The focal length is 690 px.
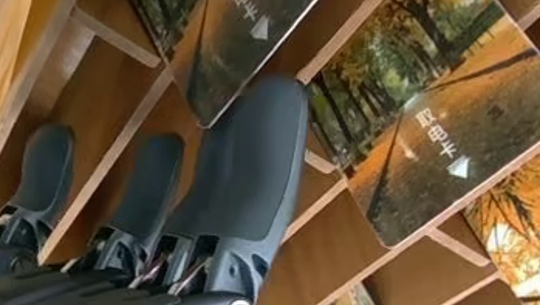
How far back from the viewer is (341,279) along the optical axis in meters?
0.200

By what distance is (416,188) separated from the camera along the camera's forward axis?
154mm

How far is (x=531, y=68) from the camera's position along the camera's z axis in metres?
0.132

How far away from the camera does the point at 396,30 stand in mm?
154

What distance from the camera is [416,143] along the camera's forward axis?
6.01 inches

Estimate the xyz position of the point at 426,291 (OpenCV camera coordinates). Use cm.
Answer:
(4.4, 4.0, 20.6)

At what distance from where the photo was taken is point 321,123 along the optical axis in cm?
17.3

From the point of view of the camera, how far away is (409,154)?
155mm

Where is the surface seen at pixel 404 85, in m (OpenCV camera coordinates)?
(0.029, -0.014, 0.154)

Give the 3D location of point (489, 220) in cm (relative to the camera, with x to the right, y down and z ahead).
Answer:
(5.6, 1.8, 18.6)

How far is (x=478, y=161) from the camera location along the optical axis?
14.2 centimetres

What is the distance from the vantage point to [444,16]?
0.144 meters
